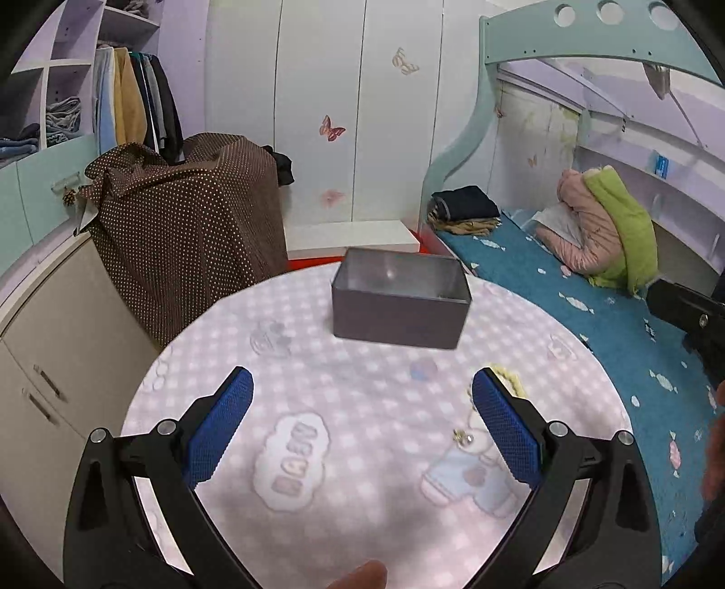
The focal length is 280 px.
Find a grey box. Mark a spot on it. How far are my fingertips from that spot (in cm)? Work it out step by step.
Where the fingertips would meet: at (362, 363), depth ≈ 13.1 cm
Grey box: at (389, 297), depth ≈ 27.2 cm
Forward = object depth − fingertip depth = 27.2 − 13.1 = 14.1 cm
Right of the fingertips ≈ 2.5 cm
Down from the fingertips ≈ -2.9 cm
Distance = √(forward² + right² + down²) = √(14.1² + 2.5² + (-2.9)²) = 14.6 cm
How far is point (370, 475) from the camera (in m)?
0.18
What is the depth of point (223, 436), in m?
0.08
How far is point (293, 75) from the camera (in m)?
0.97
